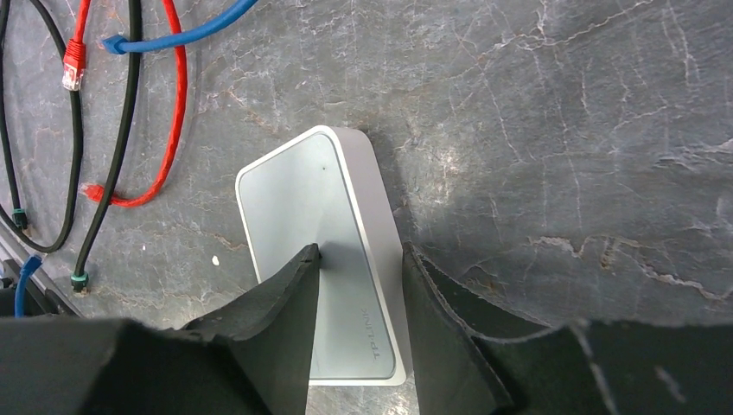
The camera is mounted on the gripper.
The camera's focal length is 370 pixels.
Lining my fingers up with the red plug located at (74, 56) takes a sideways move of 24.7 centimetres left.
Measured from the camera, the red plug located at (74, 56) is 31.6 centimetres away.
